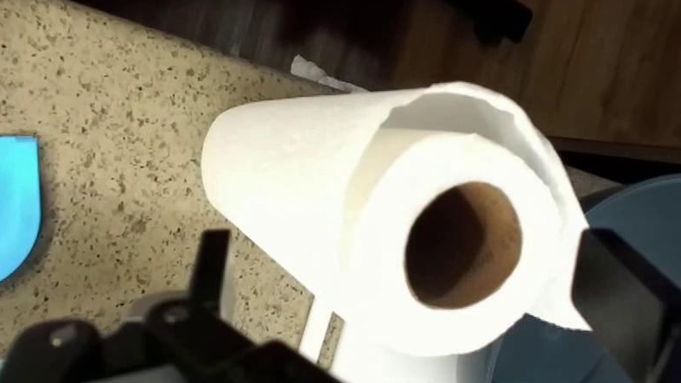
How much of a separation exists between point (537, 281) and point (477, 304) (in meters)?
0.024

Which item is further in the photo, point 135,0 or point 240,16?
point 240,16

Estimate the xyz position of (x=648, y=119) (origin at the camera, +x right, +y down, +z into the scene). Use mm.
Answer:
(793, -186, 1713)

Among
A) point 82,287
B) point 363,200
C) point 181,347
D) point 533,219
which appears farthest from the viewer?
point 82,287

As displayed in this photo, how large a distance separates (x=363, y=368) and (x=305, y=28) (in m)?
0.963

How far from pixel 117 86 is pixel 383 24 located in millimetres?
1052

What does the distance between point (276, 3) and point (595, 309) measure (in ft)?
4.073

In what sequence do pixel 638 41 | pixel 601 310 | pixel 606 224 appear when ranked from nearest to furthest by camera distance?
pixel 601 310
pixel 606 224
pixel 638 41

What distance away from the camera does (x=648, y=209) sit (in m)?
0.479

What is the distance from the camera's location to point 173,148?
0.444 m

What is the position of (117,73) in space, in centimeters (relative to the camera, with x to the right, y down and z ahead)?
(-15.3, -8.1, 42.4)

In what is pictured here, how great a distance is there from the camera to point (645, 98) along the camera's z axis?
1700 mm

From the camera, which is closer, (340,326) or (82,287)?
(82,287)

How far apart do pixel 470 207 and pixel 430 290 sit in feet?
0.112

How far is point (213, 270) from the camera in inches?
5.17

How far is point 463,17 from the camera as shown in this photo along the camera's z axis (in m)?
1.472

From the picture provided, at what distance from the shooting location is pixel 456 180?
0.208m

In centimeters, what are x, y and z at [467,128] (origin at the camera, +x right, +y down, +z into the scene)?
(4.4, -2.2, 22.7)

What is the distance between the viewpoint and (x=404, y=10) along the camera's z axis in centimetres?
141.8

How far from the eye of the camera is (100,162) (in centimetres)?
42.7

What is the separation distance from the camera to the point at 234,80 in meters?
0.455

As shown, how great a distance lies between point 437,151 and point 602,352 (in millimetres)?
468

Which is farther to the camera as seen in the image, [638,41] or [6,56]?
[638,41]
